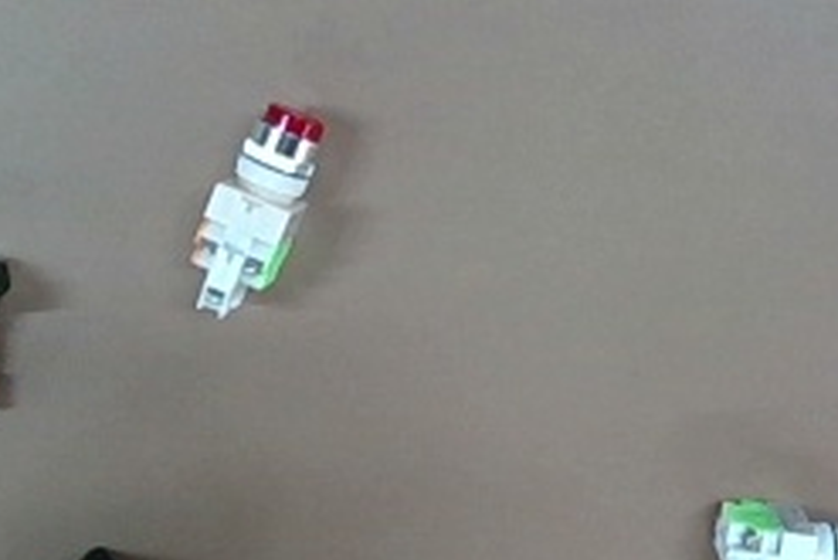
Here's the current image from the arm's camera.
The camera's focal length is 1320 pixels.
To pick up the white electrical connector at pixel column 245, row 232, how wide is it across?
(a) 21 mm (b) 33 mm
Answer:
(b)
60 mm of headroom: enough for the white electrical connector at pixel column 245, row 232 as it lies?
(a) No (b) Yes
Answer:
(b)
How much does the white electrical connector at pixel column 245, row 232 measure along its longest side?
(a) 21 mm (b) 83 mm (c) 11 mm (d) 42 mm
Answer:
(b)
